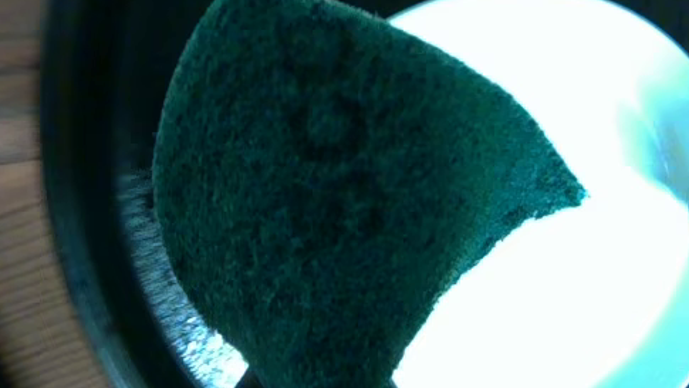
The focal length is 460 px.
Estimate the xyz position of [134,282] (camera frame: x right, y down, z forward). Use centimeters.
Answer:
(-6.9, 2.9, 14.7)

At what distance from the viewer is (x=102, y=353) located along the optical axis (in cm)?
14.0

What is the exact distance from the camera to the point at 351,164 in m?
0.063

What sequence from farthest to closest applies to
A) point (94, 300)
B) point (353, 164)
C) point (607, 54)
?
1. point (607, 54)
2. point (94, 300)
3. point (353, 164)

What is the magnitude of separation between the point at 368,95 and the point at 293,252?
2.4 cm

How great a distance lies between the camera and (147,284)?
15.0 cm

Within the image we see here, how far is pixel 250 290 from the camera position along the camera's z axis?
66 millimetres

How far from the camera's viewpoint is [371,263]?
6.4 cm

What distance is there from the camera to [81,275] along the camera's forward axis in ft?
0.441

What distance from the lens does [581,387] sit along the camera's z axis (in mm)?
214

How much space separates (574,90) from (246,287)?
0.162 metres

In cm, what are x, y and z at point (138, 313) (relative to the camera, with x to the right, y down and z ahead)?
(-6.8, 4.0, 14.9)

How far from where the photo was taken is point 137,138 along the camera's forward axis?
0.470 feet

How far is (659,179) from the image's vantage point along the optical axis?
0.638 ft

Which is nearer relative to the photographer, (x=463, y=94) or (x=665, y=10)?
(x=463, y=94)

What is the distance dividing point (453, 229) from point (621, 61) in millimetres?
151

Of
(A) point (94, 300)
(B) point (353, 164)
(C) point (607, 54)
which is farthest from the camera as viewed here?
(C) point (607, 54)

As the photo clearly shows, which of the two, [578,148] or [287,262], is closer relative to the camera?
[287,262]

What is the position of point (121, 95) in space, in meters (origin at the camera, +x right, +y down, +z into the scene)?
(-0.070, -0.031, 0.140)

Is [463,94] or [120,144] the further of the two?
[120,144]

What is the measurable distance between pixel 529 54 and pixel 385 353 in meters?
0.142
